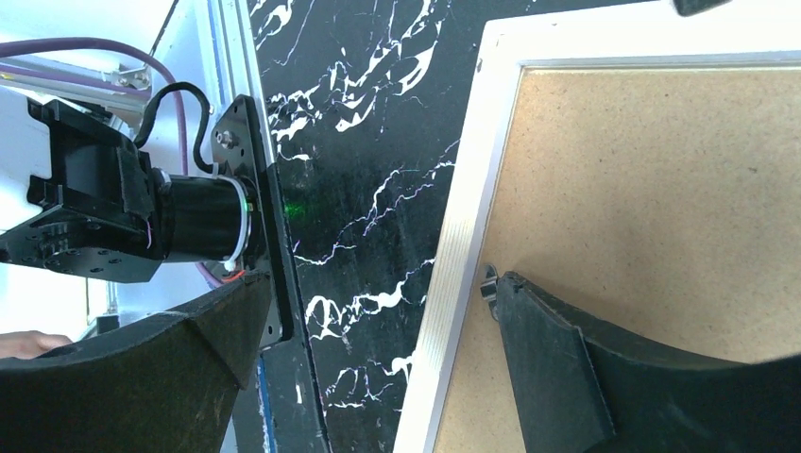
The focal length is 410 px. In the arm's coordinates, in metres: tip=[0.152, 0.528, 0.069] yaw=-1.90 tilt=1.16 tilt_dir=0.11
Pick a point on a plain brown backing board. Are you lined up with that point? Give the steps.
Plain brown backing board: pixel (660, 190)
Going straight down, the gripper lands at: (430, 278)
Gap right in the image: about 0.083 m
Gap up in the image: about 0.025 m
Image right, in the arm's axes = (cos(yaw), sin(yaw)) = (cos(-1.90), sin(-1.90)) = (-0.323, -0.946)
Image up, in the arm's axes = (-sin(yaw), cos(yaw)) = (0.946, -0.323)
Move = gap right * image right + gap up * image up = 0.083 * (-0.323, -0.946) + 0.025 * (0.946, -0.323) = (-0.003, -0.087) m
New position = tip + move = (0.152, 0.528) + (-0.003, -0.087) = (0.149, 0.441) m
Length of the move = sqrt((-0.003)^2 + (-0.087)^2) = 0.087 m
Lined up (within 0.02 m)? 0.087 >= 0.02, so no
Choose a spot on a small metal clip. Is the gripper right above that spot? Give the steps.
Small metal clip: pixel (488, 283)
Going straight down, the gripper lands at: (430, 278)
Gap right in the image: about 0.023 m
Gap up in the image: about -0.003 m
Image right, in the arm's axes = (cos(yaw), sin(yaw)) = (cos(-1.90), sin(-1.90)) = (-0.323, -0.946)
Image up, in the arm's axes = (-sin(yaw), cos(yaw)) = (0.946, -0.323)
Move = gap right * image right + gap up * image up = 0.023 * (-0.323, -0.946) + (-0.003) * (0.946, -0.323) = (-0.010, -0.021) m
New position = tip + move = (0.152, 0.528) + (-0.010, -0.021) = (0.142, 0.507) m
Length of the move = sqrt((-0.010)^2 + (-0.021)^2) = 0.023 m
Lined up (within 0.02 m)? 0.023 >= 0.02, so no
